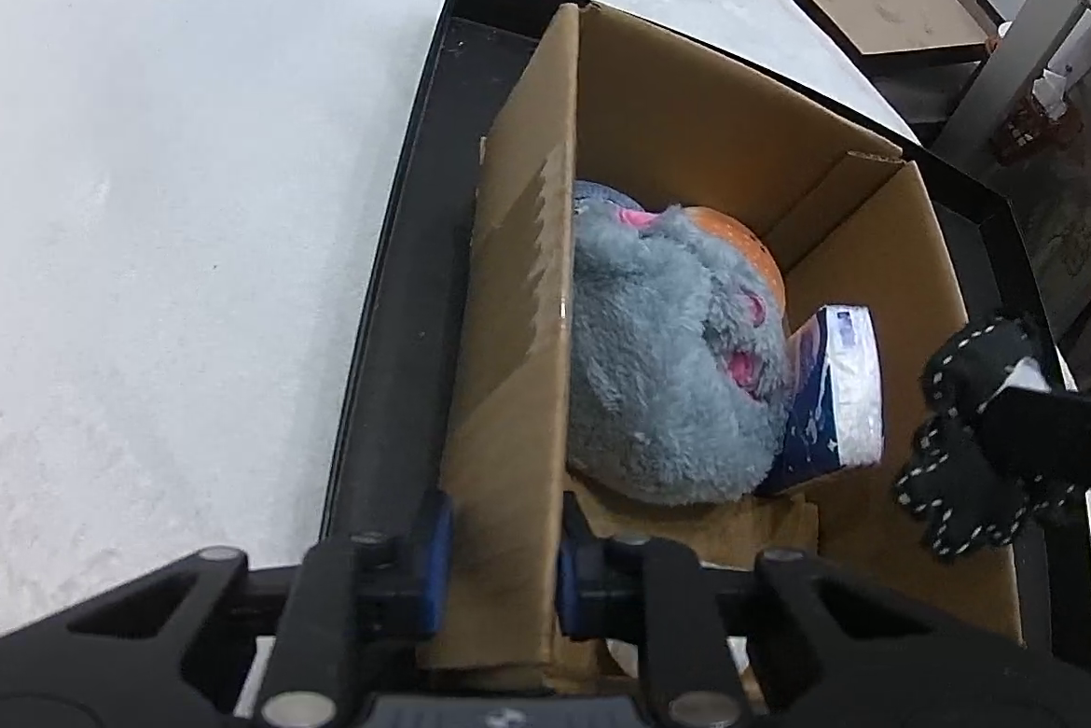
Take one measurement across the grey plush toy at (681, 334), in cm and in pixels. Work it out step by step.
True size: about 8.6 cm
Edges: (677, 506), (684, 209)
Size in the image = sqrt((684 - 677)^2 + (506 - 209)^2) = 297 px
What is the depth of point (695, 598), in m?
0.08
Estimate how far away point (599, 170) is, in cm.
24.9
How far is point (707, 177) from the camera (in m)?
0.25
